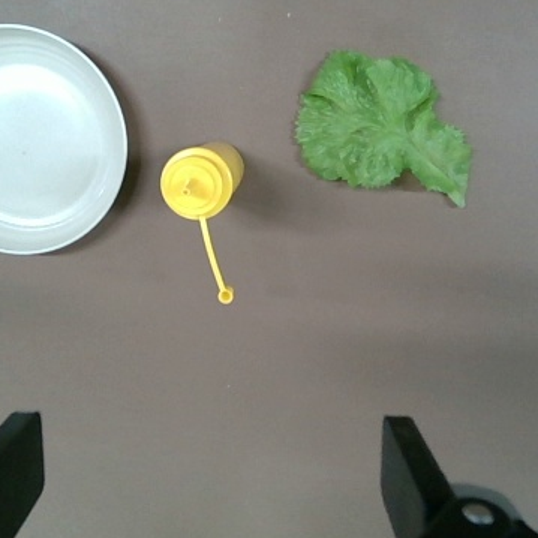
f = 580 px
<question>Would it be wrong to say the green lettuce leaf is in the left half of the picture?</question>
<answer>yes</answer>
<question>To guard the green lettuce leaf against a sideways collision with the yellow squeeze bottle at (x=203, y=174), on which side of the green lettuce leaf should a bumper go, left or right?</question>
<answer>left</answer>
